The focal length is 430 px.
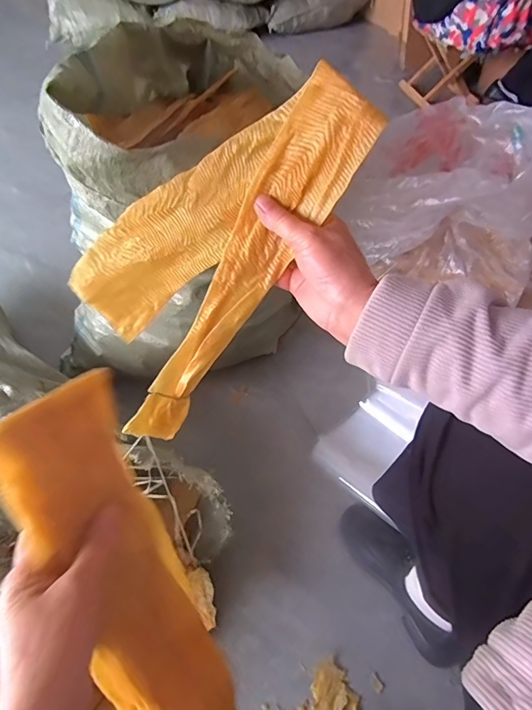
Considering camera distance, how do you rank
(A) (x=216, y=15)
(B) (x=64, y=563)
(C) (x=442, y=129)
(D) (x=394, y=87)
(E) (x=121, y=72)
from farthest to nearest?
(A) (x=216, y=15)
(D) (x=394, y=87)
(C) (x=442, y=129)
(E) (x=121, y=72)
(B) (x=64, y=563)

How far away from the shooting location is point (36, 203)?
4.188 ft

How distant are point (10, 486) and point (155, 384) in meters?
0.17

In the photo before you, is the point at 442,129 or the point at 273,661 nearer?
the point at 273,661

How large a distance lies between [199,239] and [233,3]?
228.2 centimetres

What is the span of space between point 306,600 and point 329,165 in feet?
2.16

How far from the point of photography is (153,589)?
0.34 metres

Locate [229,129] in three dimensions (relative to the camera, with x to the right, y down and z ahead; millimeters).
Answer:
(-55, -345, 662)

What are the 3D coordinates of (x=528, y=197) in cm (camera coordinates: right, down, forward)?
(41.3, -24.7, 68.1)

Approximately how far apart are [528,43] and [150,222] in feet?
5.79

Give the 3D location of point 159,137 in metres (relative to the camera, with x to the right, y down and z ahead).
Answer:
(-0.150, -0.306, 0.610)

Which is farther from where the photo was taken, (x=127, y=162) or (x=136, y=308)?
(x=127, y=162)

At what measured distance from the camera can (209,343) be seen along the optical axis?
400 millimetres

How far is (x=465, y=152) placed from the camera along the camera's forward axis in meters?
0.88

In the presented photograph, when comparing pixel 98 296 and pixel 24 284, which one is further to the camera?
pixel 24 284

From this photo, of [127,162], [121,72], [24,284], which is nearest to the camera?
[127,162]

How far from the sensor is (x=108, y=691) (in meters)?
0.32

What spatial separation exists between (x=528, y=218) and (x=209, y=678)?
0.77 metres

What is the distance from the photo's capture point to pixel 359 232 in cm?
82.0

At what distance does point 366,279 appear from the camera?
33.2 centimetres

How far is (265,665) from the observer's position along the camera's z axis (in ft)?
2.06

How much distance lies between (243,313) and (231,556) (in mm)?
510

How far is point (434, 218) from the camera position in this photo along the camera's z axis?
2.437 feet
